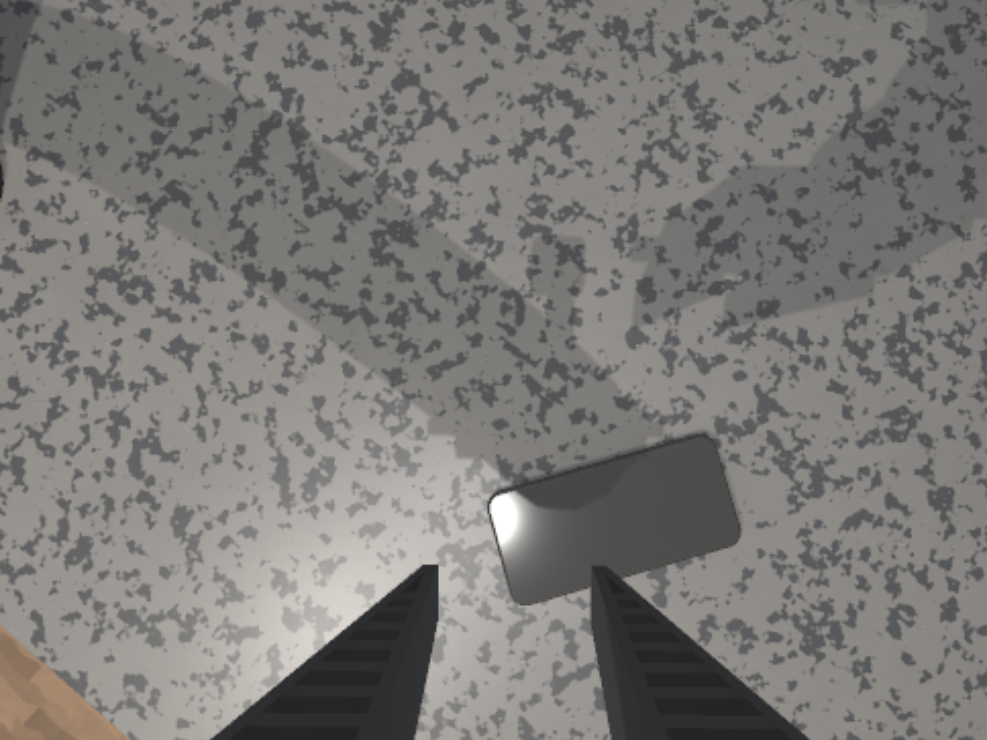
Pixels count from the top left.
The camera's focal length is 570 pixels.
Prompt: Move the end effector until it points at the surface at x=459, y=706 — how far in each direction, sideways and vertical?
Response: Left 3.5 centimeters, then down 17.4 centimeters.

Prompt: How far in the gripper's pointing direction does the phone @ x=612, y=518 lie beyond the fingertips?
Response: 18.6 centimeters.

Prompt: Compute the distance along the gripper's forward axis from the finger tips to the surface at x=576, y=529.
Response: 18.4 centimeters.

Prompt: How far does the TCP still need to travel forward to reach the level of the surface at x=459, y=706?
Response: 16.8 centimeters.

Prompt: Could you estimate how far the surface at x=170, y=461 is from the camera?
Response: 36.0 centimeters.

